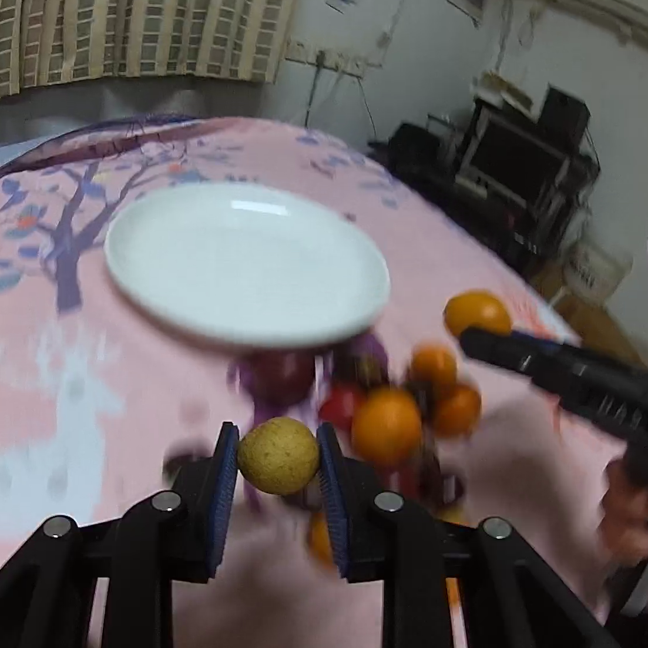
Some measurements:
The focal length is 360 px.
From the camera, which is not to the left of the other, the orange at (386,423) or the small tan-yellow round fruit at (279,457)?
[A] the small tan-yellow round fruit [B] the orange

B

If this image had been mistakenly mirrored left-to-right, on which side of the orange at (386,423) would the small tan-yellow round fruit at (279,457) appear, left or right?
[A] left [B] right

B

